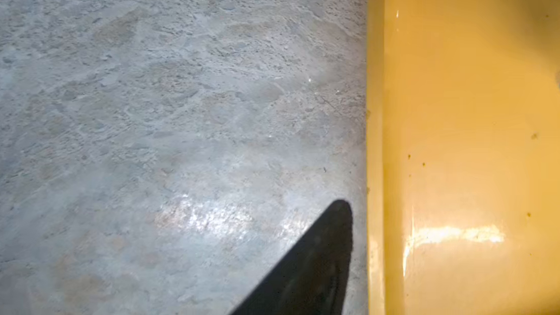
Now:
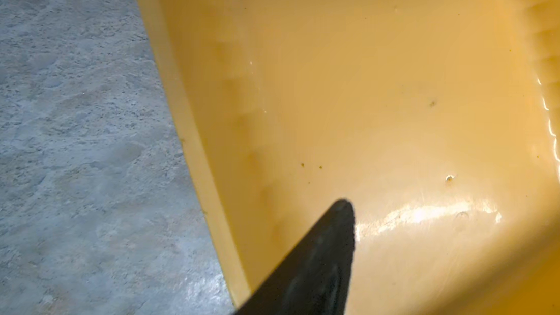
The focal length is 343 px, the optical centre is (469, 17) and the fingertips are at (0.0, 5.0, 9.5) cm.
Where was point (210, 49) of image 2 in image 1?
[382, 21]
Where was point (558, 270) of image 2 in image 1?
out of view
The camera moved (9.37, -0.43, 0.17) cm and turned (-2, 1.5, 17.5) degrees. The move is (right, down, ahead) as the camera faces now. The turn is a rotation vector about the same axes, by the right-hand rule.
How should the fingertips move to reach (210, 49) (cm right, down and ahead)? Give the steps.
Same point in image 1: (382, 21)
Lens distortion: small
With the camera's turn undone = (382, 21) rotated by (2, -1.5, -17.5) degrees = (376, 37)
Parallax in x = 376 - 210 = 166 px
Pixels from centre = 376 - 469 = -93 px
Depth = (focal length · move right - pixels from centre · move ahead) / parallax = (343 · 9.37 - (-93) · 0.17) / 166 = (3213.91 - (-15.81)) / 166 = 3229.72 / 166 = 19.5 cm
Right of the camera = (x - centre x) · depth / focal length = (210 - 469) · 19.5 / 343 = -14.7 cm
Down from the camera = (y - centre y) · depth / focal length = (49 - 17) · 19.5 / 343 = 1.8 cm
From the fingertips = (right, down, depth) - fingertips = (-14.7, 1.8, 19.5) - (0.0, 5.0, 9.5) = (-14.7, -3.2, 10.0) cm
If I closed now, would that point be between the fingertips? no
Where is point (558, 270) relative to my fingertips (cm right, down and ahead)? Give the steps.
Same point in image 1: out of view, so can't triangulate
Depth ≈ 26.7 cm
Right of the camera ≈ 6.9 cm
Down from the camera ≈ 18.5 cm
From the fingertips = (right, down, depth) - fingertips = (6.9, 18.5, 26.7) - (0.0, 5.0, 9.5) = (6.9, 13.5, 17.2) cm
If I closed now, would that point be between the fingertips? no
